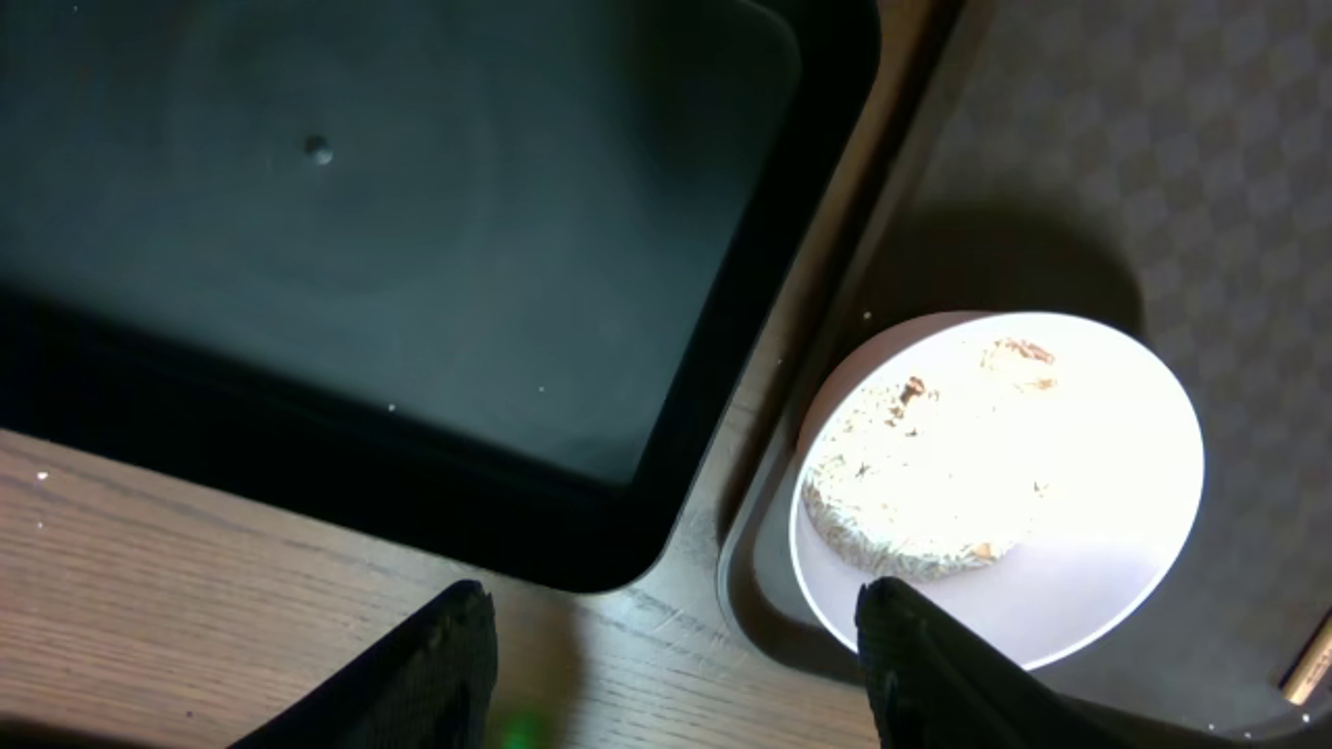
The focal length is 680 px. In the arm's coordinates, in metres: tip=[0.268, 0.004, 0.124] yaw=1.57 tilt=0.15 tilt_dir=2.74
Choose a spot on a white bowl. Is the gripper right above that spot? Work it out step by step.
White bowl: at (1052, 596)
Where the gripper would land: (643, 352)
Offset right in the picture ≈ 0.127 m
Offset up in the picture ≈ -0.069 m
Picture right, in the arm's axes = (cos(yaw), sin(yaw)) = (cos(1.57), sin(1.57)) = (0.001, 1.000)
Picture up, in the arm's axes = (-sin(yaw), cos(yaw)) = (-1.000, 0.001)
Move = offset right × picture right + offset up × picture up = 0.127 × (0.001, 1.000) + (-0.069) × (-1.000, 0.001) = (0.069, 0.127) m
Goal = tip + move = (0.268, 0.004) + (0.069, 0.127) = (0.337, 0.131) m
Distance to move = √(0.069² + 0.127²) = 0.145 m
Lined up (within 0.02 m)? 0.145 ≥ 0.02, so no
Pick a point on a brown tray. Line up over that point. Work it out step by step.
Brown tray: at (1210, 695)
Where the gripper would land: (643, 352)
Offset right in the picture ≈ 0.238 m
Offset up in the picture ≈ -0.153 m
Picture right, in the arm's axes = (cos(yaw), sin(yaw)) = (cos(1.57), sin(1.57)) = (0.001, 1.000)
Picture up, in the arm's axes = (-sin(yaw), cos(yaw)) = (-1.000, 0.001)
Move = offset right × picture right + offset up × picture up = 0.238 × (0.001, 1.000) + (-0.153) × (-1.000, 0.001) = (0.153, 0.238) m
Goal = tip + move = (0.268, 0.004) + (0.153, 0.238) = (0.421, 0.242) m
Distance to move = √(0.153² + 0.238²) = 0.283 m
Lined up already (within 0.02 m)? 0.283 ≥ 0.02, so no
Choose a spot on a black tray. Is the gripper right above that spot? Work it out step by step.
Black tray: at (408, 336)
Where the gripper would land: (643, 352)
Offset right in the picture ≈ -0.076 m
Offset up in the picture ≈ 0.006 m
Picture right, in the arm's axes = (cos(yaw), sin(yaw)) = (cos(1.57), sin(1.57)) = (0.001, 1.000)
Picture up, in the arm's axes = (-sin(yaw), cos(yaw)) = (-1.000, 0.001)
Move = offset right × picture right + offset up × picture up = -0.076 × (0.001, 1.000) + 0.006 × (-1.000, 0.001) = (-0.006, -0.076) m
Goal = tip + move = (0.268, 0.004) + (-0.006, -0.076) = (0.262, -0.072) m
Distance to move = √((-0.006)² + (-0.076)²) = 0.076 m
Lined up (within 0.02 m)? 0.076 ≥ 0.02, so no
